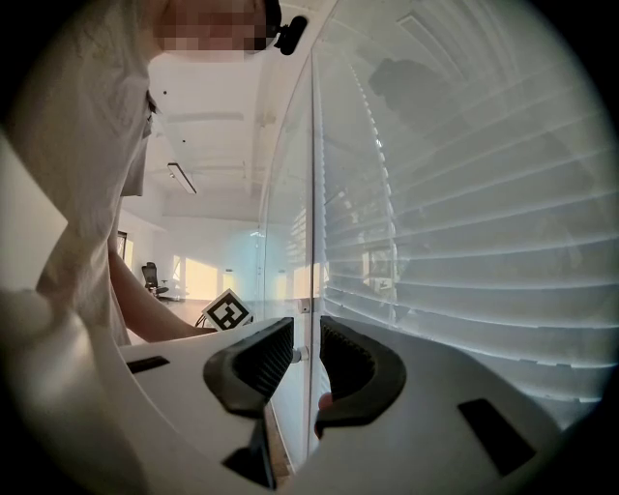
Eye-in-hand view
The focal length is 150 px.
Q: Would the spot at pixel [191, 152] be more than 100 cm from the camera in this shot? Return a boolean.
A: True
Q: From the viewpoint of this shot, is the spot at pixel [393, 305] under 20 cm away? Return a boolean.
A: True
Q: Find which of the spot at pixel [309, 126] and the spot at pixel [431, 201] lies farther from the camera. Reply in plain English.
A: That would be the spot at pixel [309, 126].
